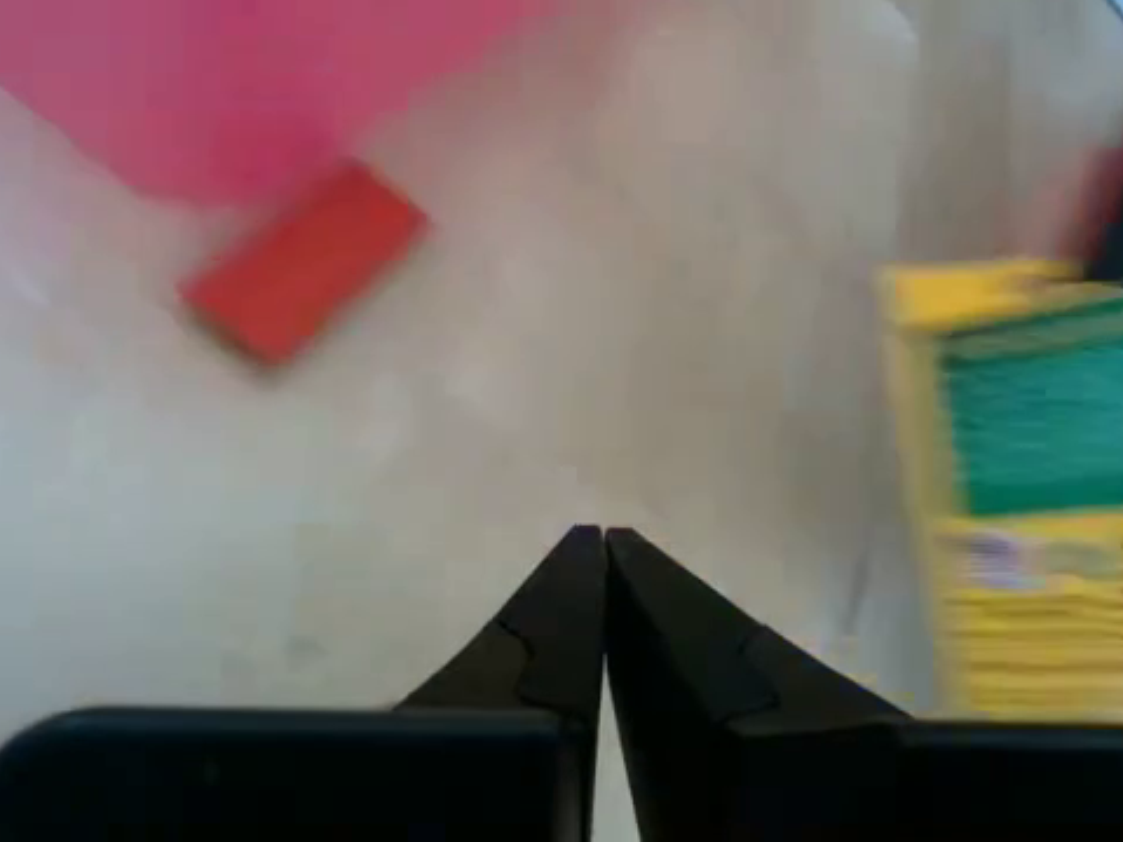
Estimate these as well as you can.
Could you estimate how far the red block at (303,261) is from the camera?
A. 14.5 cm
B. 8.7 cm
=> A
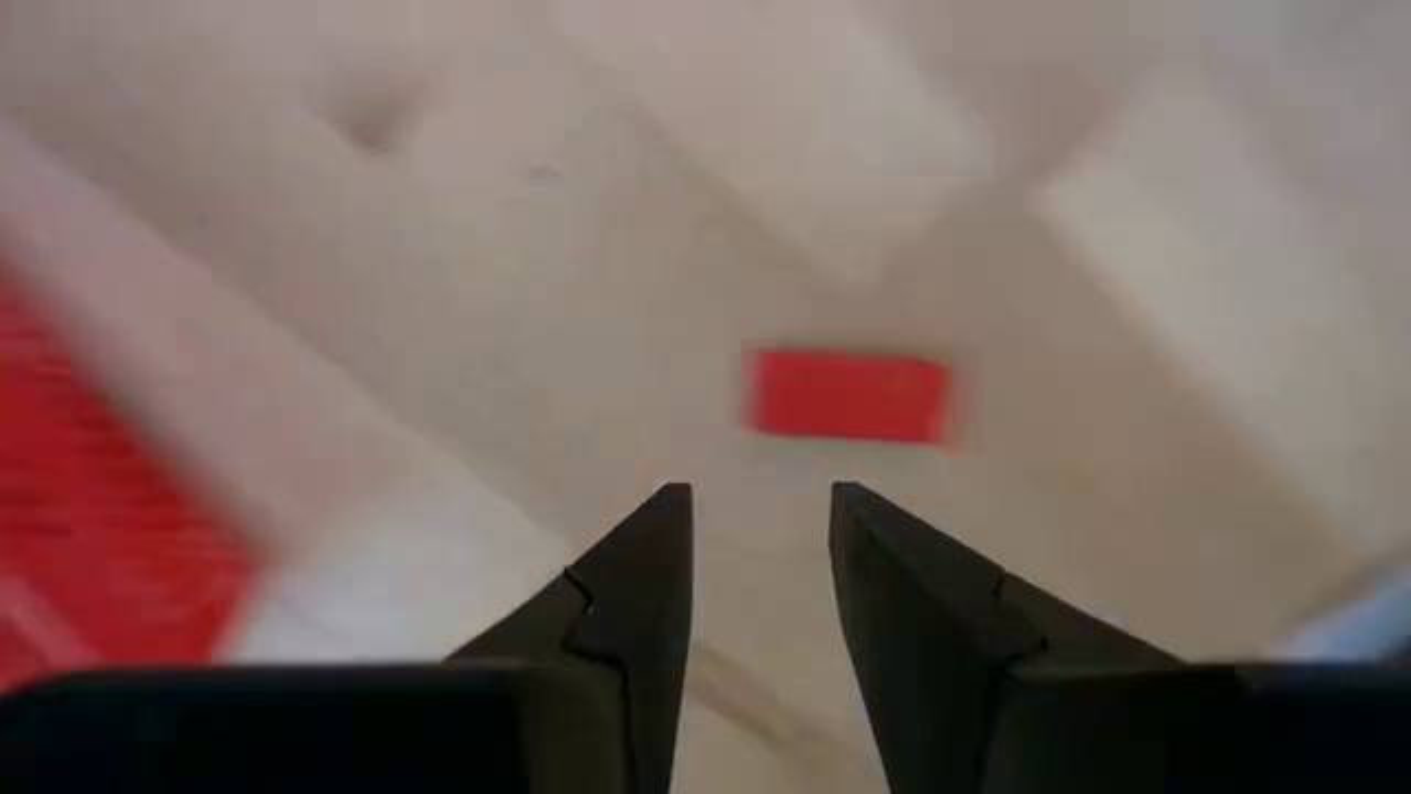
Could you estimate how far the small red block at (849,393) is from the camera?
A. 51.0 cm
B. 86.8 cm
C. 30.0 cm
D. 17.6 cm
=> D
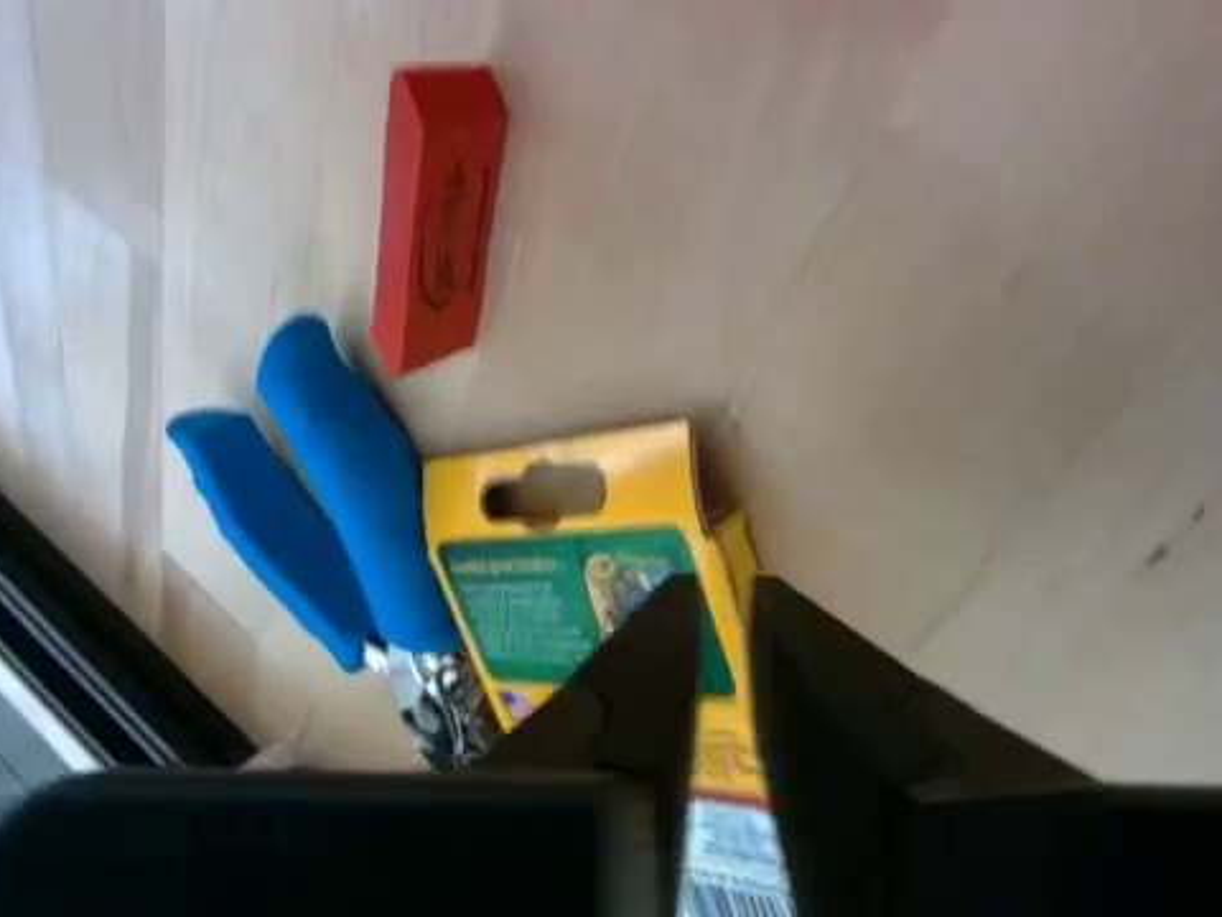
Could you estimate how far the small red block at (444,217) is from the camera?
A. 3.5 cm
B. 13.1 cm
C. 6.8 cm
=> B
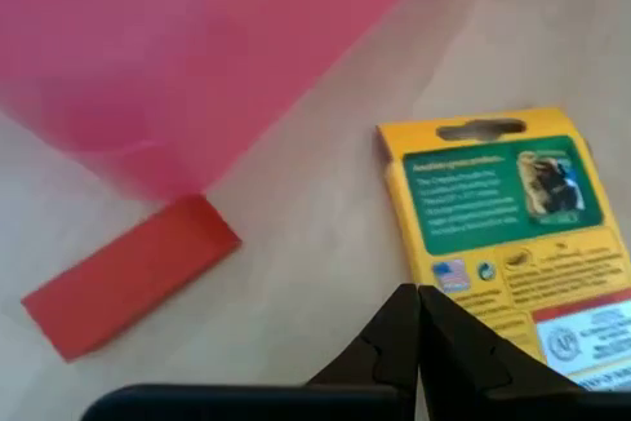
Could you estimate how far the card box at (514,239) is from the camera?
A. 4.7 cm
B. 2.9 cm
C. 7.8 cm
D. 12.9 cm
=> D
